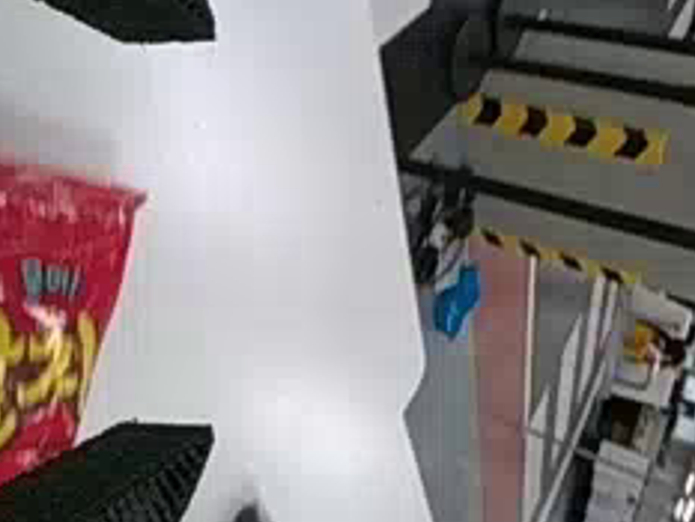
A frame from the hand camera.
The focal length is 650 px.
* **nearer item, point column 651, row 7 vs point column 344, row 82:** Point column 344, row 82.
* **nearer item, point column 460, row 392 vs point column 502, row 439:** Point column 460, row 392.
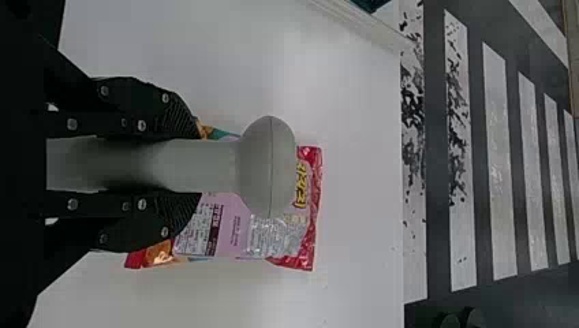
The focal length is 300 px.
* **nearer item, point column 481, row 116 vs point column 428, row 264:** Point column 428, row 264.
* **nearer item, point column 276, row 108 vs point column 545, row 271:** Point column 276, row 108.
